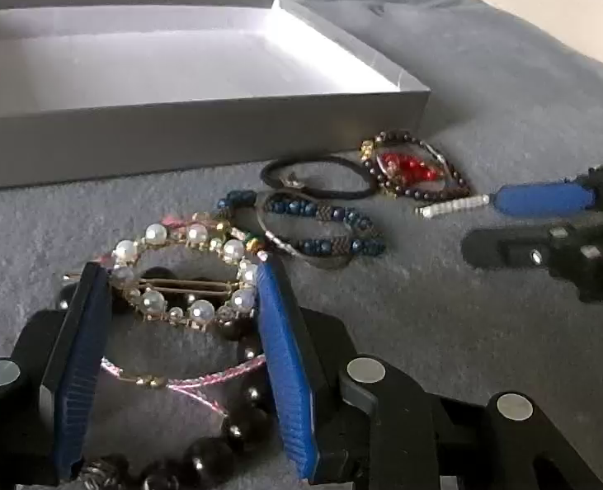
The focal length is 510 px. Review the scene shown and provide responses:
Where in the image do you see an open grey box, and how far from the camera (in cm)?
(153,135), 20.7 cm

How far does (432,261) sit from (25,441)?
0.631 ft

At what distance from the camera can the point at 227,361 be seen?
16.0 centimetres

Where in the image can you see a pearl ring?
[186,280]

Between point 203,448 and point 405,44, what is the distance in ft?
1.583

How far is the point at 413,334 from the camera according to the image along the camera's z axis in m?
0.188

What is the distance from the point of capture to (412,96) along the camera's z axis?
0.939 feet

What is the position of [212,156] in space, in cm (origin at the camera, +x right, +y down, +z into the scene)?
(-4.2, -4.2, 23.4)

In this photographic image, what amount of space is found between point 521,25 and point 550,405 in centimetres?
75.7

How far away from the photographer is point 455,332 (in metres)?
0.194

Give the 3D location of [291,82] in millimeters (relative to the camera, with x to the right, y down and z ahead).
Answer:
(-5, -112, 341)

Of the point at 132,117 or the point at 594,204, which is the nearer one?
the point at 132,117

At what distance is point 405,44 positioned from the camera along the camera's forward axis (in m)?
0.499

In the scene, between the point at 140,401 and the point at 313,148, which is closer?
the point at 140,401

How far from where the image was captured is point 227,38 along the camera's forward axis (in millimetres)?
379

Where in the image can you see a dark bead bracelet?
[186,465]

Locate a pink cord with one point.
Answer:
[178, 384]

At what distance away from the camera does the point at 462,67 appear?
1.600ft

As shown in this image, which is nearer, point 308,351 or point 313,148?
point 308,351

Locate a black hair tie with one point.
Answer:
(314, 176)

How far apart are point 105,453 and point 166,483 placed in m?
0.022

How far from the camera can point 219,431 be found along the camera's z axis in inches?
5.53
